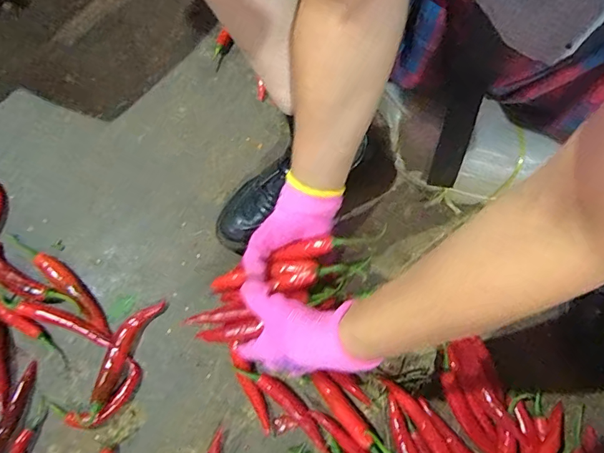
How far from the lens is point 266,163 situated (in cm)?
63.1

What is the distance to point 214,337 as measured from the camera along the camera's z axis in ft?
1.543

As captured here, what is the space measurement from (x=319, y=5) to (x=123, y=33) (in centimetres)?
51.0

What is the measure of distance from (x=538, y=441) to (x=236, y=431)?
342 mm

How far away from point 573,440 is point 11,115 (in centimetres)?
88.2

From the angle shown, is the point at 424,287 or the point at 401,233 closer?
the point at 424,287

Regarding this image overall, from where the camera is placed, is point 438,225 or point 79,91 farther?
point 79,91

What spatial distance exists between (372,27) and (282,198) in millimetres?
209

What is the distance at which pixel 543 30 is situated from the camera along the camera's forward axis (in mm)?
351

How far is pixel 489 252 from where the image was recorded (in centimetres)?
27.6

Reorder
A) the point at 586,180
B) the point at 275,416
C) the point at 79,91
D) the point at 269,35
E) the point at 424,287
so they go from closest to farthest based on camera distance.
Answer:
the point at 586,180 → the point at 424,287 → the point at 269,35 → the point at 275,416 → the point at 79,91

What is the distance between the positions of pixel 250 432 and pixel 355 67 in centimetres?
42.4

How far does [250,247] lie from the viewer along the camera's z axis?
1.581ft

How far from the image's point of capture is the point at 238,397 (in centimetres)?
54.1

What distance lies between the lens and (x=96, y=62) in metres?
0.703

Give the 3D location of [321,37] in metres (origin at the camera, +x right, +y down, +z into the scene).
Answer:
(0.016, -0.152, 0.354)

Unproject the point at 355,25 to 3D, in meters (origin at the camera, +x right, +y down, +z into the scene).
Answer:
(0.042, -0.157, 0.343)

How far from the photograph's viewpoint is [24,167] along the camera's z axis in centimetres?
64.8

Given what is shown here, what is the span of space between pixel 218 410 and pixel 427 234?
0.349 metres

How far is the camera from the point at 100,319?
559 mm

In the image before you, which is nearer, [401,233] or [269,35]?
[269,35]

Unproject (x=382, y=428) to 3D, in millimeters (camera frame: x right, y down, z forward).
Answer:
(94, 235, 512)

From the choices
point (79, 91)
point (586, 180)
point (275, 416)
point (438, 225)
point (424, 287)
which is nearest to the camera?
point (586, 180)
